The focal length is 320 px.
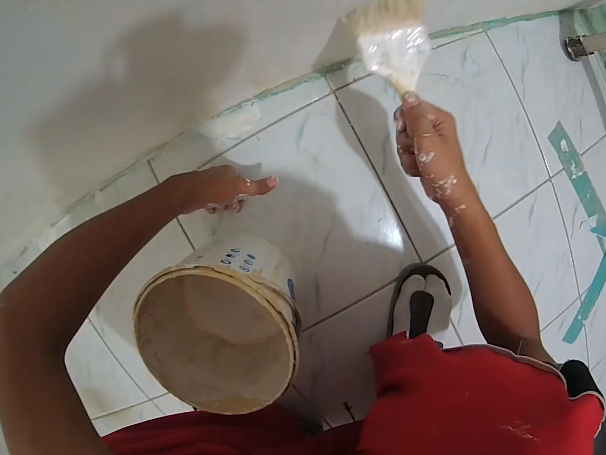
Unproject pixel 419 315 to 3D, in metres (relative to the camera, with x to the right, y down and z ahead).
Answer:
(0.168, 0.134, 0.440)

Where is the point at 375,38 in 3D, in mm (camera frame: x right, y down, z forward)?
(64, -183, 266)

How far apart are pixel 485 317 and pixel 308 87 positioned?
393 mm

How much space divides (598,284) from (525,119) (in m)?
0.449

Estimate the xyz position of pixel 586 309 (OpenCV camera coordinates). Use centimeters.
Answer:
(64.0, 21.0, 50.5)

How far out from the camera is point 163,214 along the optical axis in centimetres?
30.4

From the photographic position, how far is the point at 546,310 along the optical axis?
1.648 feet

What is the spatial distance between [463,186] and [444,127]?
0.064 m

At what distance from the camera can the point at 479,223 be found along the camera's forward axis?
293 mm

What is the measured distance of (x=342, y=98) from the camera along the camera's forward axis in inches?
17.16

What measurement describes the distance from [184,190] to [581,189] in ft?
2.261

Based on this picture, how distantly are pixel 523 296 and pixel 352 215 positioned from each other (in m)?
0.263

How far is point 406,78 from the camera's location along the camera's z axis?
28.3cm

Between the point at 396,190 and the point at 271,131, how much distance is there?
0.203 meters

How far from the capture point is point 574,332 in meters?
0.516

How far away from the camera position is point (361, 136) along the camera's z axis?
44.6 cm

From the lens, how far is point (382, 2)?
0.246 meters

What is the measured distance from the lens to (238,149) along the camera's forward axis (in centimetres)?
44.8
